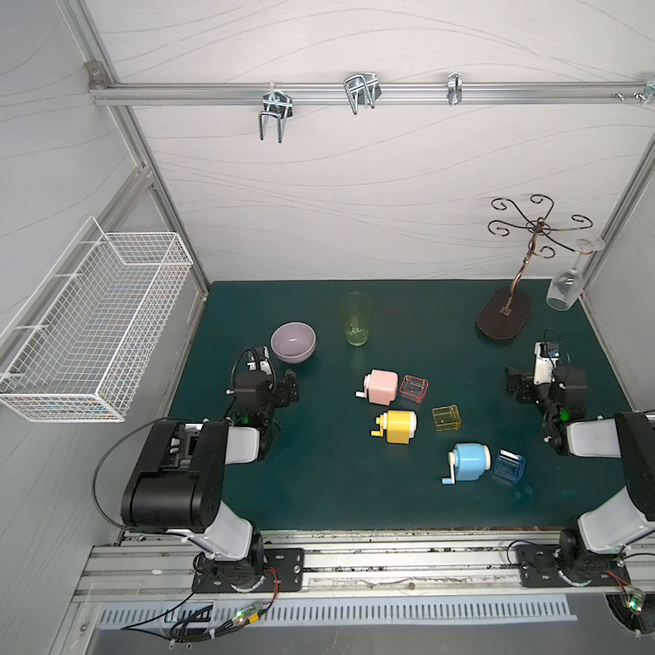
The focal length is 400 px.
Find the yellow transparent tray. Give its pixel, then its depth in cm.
(450, 416), 96.6 cm
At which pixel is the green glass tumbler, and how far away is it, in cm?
(356, 316), 100.2 cm
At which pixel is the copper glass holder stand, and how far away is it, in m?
(507, 311), 1.144 m
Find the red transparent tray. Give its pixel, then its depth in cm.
(415, 391), 99.5 cm
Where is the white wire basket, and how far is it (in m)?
(107, 304), 0.756 m
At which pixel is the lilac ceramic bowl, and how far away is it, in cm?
(294, 341), 104.7 cm
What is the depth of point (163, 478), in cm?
46.6
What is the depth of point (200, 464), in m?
0.479
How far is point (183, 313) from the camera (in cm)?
119.3
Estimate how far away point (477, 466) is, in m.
0.809
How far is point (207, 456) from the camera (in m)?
0.484
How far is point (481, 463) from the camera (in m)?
0.810
